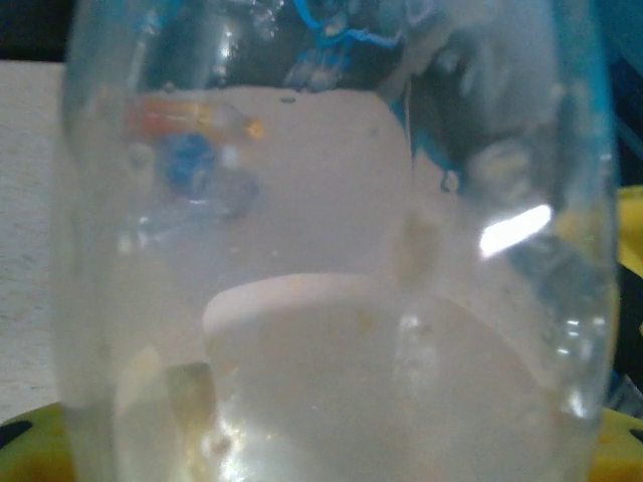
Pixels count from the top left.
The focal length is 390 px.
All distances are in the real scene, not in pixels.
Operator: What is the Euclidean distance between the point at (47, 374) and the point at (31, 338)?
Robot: 3.4 cm
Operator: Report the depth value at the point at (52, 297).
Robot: 34.9 cm
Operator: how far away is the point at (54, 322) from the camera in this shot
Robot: 33.9 cm
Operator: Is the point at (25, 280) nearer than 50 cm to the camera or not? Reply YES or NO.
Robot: YES
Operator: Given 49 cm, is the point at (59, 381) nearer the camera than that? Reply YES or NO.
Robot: YES
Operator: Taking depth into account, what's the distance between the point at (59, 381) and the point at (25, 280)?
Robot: 9.8 cm
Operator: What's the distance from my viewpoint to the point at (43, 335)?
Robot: 33.0 cm
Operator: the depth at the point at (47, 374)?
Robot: 31.7 cm
